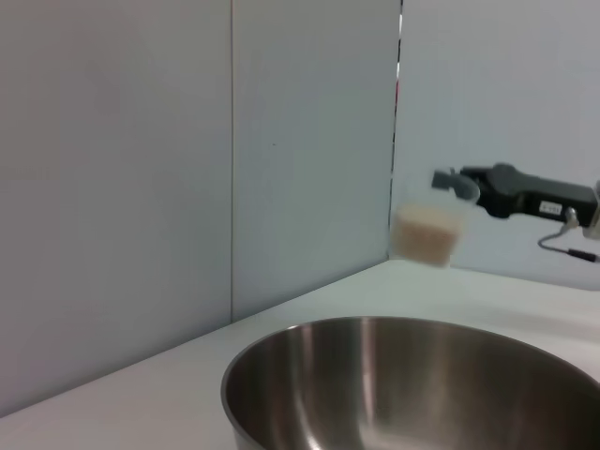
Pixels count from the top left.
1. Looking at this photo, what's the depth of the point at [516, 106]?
about 84.4 centimeters
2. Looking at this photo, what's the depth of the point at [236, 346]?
about 61.2 centimeters
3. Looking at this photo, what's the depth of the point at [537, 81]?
about 82.1 centimeters
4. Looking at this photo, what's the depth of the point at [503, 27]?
about 83.5 centimeters
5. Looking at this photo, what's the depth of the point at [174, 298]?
about 61.6 centimeters
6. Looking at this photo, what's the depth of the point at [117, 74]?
about 51.8 centimeters
